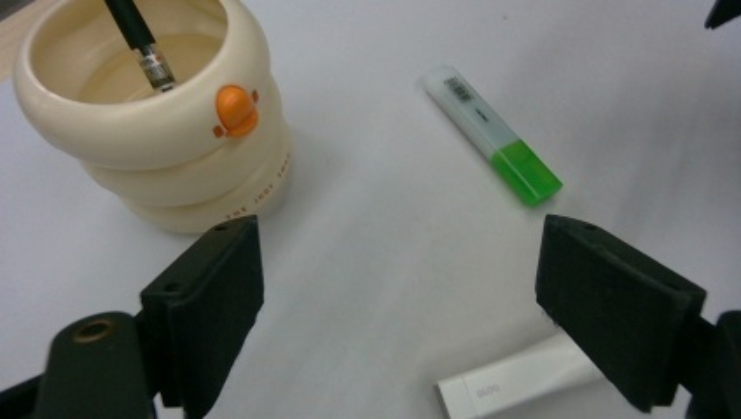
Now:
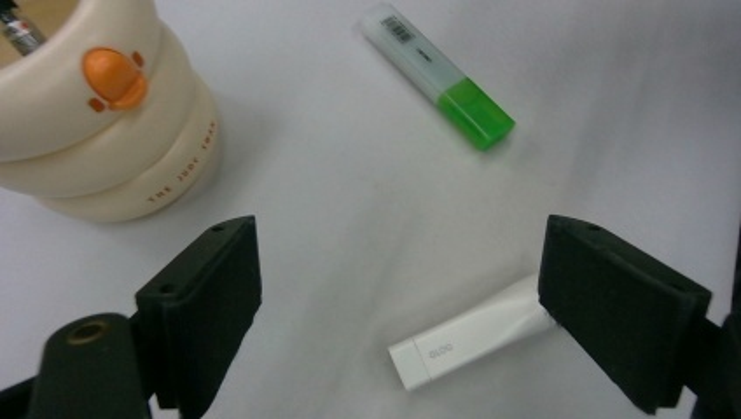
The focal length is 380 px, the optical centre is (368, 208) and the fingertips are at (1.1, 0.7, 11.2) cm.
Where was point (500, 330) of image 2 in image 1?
[545, 377]
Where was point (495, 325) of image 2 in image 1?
[540, 372]
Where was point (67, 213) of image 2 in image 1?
[149, 220]
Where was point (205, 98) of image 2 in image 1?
[285, 132]
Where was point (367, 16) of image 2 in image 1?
[431, 75]
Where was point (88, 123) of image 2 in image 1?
[205, 145]
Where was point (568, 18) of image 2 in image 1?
[612, 95]
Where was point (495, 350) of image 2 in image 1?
[539, 396]
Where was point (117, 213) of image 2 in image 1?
[195, 226]
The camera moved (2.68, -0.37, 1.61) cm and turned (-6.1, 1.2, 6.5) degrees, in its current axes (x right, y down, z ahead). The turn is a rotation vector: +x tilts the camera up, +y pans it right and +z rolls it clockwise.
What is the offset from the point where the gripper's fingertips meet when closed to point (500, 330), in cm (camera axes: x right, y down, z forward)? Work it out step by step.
In image 1: (545, 377)
Lens distortion: small
Corrected for the turn = (545, 377) rotated by (6.1, -1.2, -6.5) degrees = (544, 310)
Parallax in x = 544 - 500 = 44 px
Pixels from centre = 544 - 368 = 176 px
Depth = (focal length · move right - pixels from centre · move ahead) / parallax = (380 · 2.68 - 176 · 1.61) / 44 = (1018.4 - 283.36) / 44 = 735.04 / 44 = 16.7 cm
Right of the camera = (x - centre x) · depth / focal length = (500 - 368) · 16.7 / 380 = 5.8 cm
Down from the camera = (y - centre y) · depth / focal length = (330 - 208) · 16.7 / 380 = 5.4 cm
From the fingertips = (right, down, depth) - fingertips = (5.8, 5.4, 16.7) - (1.1, 0.7, 11.2) = (4.7, 4.7, 5.5) cm
If I closed now, would that point be between the fingertips? no
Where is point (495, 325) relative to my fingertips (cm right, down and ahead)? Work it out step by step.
In image 1: (540, 372)
Lens distortion: small
Corrected for the turn = (540, 372) rotated by (6.1, -1.2, -6.5) degrees = (539, 306)
Parallax in x = 539 - 495 = 44 px
Pixels from centre = 539 - 368 = 171 px
Depth = (focal length · move right - pixels from centre · move ahead) / parallax = (380 · 2.68 - 171 · 1.61) / 44 = (1018.4 - 275.31) / 44 = 743.09 / 44 = 16.9 cm
Right of the camera = (x - centre x) · depth / focal length = (495 - 368) · 16.9 / 380 = 5.6 cm
Down from the camera = (y - centre y) · depth / focal length = (325 - 208) · 16.9 / 380 = 5.2 cm
From the fingertips = (right, down, depth) - fingertips = (5.6, 5.2, 16.9) - (1.1, 0.7, 11.2) = (4.5, 4.5, 5.7) cm
If I closed now, would that point be between the fingertips? no
